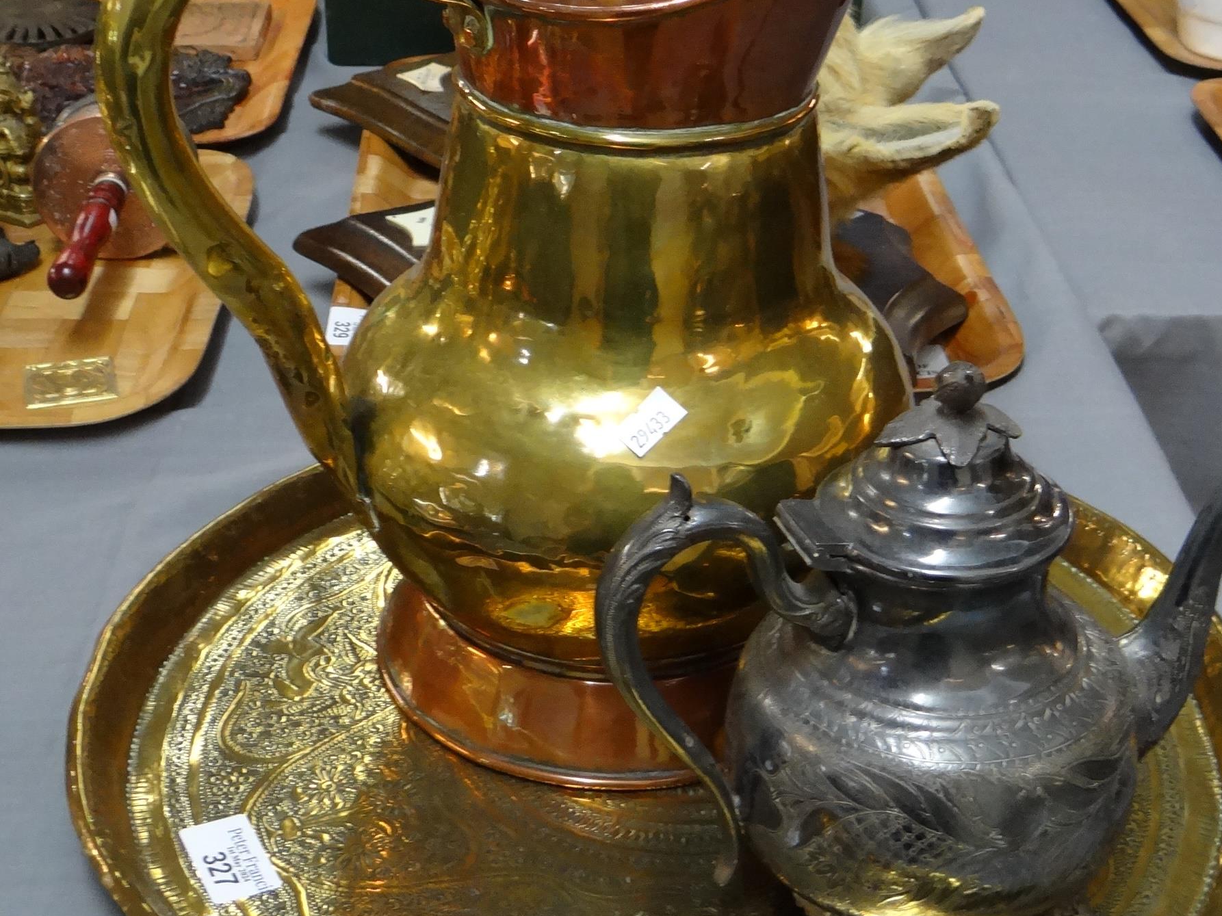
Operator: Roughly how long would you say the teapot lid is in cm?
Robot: Approx. 9.5 cm
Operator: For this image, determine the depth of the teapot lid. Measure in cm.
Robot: Approx. 93.4 cm
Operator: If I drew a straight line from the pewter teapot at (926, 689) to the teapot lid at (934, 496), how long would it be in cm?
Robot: Approx. 7.0 cm
